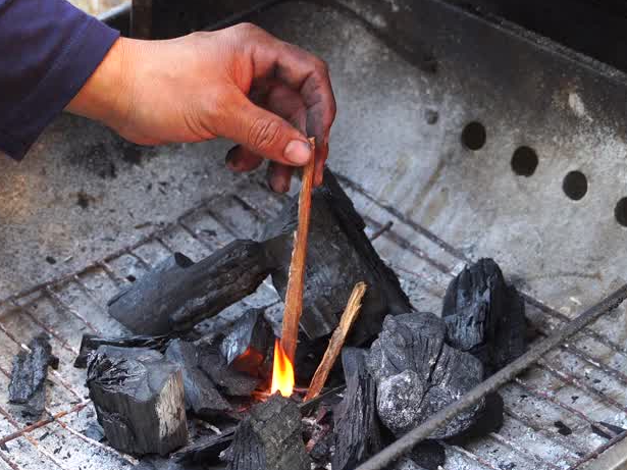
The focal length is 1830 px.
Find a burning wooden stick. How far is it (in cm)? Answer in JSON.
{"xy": [297, 267], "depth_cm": 107.3}
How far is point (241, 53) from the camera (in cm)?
107.9
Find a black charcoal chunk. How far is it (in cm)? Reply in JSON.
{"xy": [335, 266], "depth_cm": 110.3}
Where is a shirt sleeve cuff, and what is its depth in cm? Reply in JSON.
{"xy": [56, 87], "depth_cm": 100.0}
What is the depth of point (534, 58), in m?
1.191
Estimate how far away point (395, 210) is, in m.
1.241
